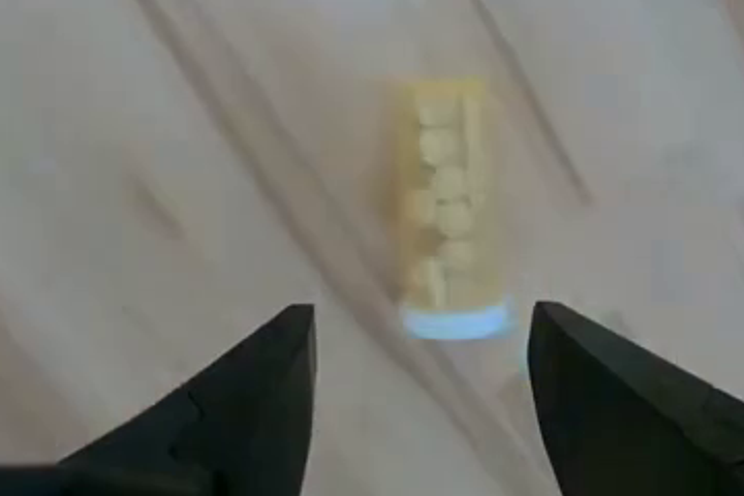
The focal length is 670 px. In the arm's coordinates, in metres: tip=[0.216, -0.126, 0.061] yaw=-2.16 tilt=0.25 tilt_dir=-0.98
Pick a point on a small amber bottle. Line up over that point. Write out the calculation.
Small amber bottle: pixel (447, 215)
Going straight down, the gripper lands at: (377, 254)
Offset right in the picture: about 0.019 m
Offset up in the picture: about 0.010 m
Picture right, in the arm's axes = (cos(yaw), sin(yaw)) = (cos(-2.16), sin(-2.16)) = (-0.556, -0.831)
Picture up, in the arm's axes = (-sin(yaw), cos(yaw)) = (0.831, -0.556)
Move = offset right * picture right + offset up * picture up = 0.019 * (-0.556, -0.831) + 0.010 * (0.831, -0.556) = (-0.002, -0.021) m
Target = tip + move = (0.216, -0.126) + (-0.002, -0.021) = (0.214, -0.147) m
Length of the move = sqrt((-0.002)^2 + (-0.021)^2) = 0.021 m
Lined up already (within 0.02 m)? 0.021 >= 0.02, so no
